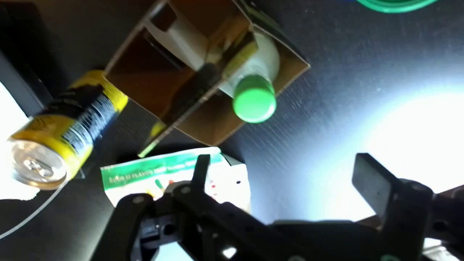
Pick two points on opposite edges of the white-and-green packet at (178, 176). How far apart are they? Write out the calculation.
Physical size ~ 22.1 cm
Endpoints: (101, 173), (248, 180)
Apparent size = sqrt((248 - 101)**2 + (180 - 173)**2) = 147 px
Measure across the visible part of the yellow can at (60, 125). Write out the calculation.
Physical size ~ 5.6 cm
Endpoints: (46, 108), (88, 157)
Apparent size = sqrt((88 - 46)**2 + (157 - 108)**2) = 65 px
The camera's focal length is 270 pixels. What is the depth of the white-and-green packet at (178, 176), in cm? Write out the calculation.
Depth = focal length * physical size / apparent size = 270 * 22.1 / 147 = 40.6 cm
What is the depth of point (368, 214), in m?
0.488
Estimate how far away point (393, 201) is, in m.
0.099
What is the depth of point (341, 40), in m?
0.305
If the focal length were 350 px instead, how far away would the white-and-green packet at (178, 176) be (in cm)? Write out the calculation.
Depth = focal length * physical size / apparent size = 350 * 22.1 / 147 = 52.6 cm
